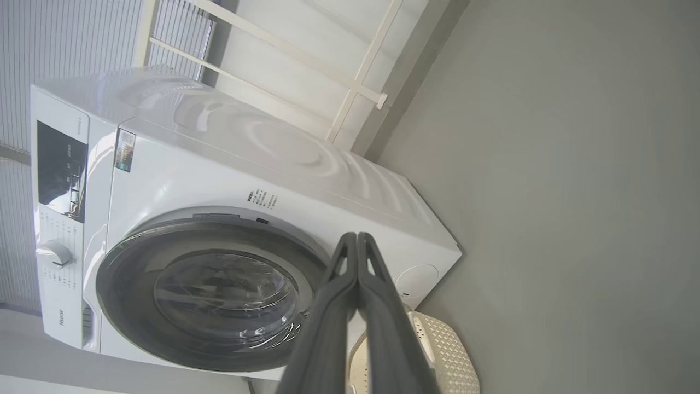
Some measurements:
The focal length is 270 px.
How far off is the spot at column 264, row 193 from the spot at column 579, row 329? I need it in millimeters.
Roughly 552 mm.
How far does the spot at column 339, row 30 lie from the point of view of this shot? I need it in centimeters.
Roughly 118.3 cm.
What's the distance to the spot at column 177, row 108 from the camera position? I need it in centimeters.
Roughly 54.6 cm.
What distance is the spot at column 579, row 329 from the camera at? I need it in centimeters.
Roughly 39.9 cm.
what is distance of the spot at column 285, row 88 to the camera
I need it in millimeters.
Roughly 1270 mm.
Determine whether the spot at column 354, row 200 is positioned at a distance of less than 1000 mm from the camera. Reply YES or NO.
YES.
